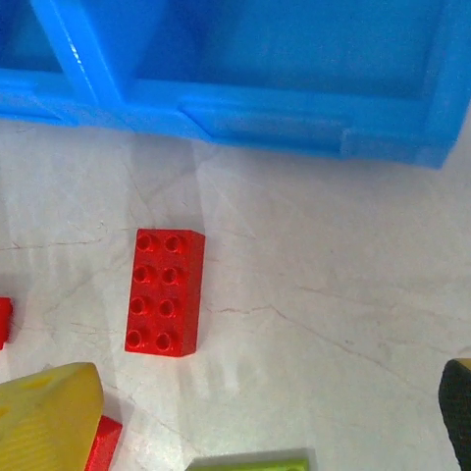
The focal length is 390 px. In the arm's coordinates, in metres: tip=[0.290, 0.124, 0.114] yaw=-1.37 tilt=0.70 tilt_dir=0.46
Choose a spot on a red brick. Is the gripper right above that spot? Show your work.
Red brick: at (164, 290)
Where the gripper would land: (314, 349)
Gap right in the picture: about -0.073 m
Gap up in the picture: about 0.029 m
Picture right, in the arm's axes = (cos(yaw), sin(yaw)) = (cos(-1.37), sin(-1.37)) = (0.199, -0.980)
Picture up, in the arm's axes = (-sin(yaw), cos(yaw)) = (0.980, 0.199)
Move = gap right * picture right + gap up * picture up = -0.073 * (0.199, -0.980) + 0.029 * (0.980, 0.199) = (0.014, 0.077) m
Goal = tip + move = (0.290, 0.124) + (0.014, 0.077) = (0.304, 0.201) m
Distance to move = sqrt(0.014^2 + 0.077^2) = 0.078 m
Lined up (within 0.02 m)? 0.078 >= 0.02, so no
